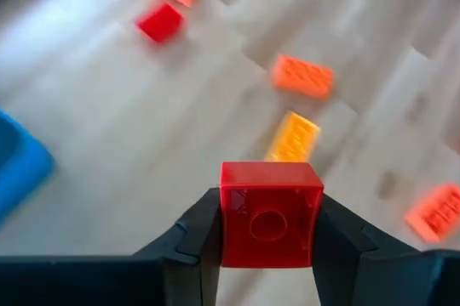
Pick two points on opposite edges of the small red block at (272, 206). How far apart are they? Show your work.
Real size ≈ 3.6 cm
Edge pixels: (272, 162), (272, 267)
Apparent size = 267 - 162 = 105 px
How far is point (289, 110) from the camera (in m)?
0.324
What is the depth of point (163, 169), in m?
0.283
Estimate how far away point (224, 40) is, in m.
0.337
